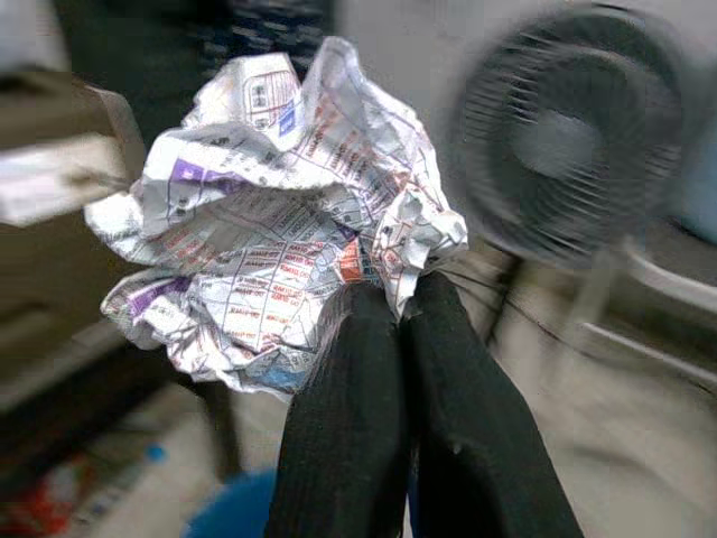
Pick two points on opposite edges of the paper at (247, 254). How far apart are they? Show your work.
Actual size ≈ 7.6 cm
Opposite edges: (160, 342), (400, 102)
Apparent size = √((400 - 160)² + (342 - 102)²) = 339 px
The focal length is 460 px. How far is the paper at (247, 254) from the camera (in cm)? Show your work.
Depth = focal length × actual size / apparent size = 460 × 7.6 / 339 = 10.3 cm
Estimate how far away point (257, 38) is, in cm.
95.6
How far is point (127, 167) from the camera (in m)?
0.416
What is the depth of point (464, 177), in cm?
51.2
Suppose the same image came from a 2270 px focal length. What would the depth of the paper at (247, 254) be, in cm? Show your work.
Depth = focal length × actual size / apparent size = 2270 × 7.6 / 339 = 50.9 cm
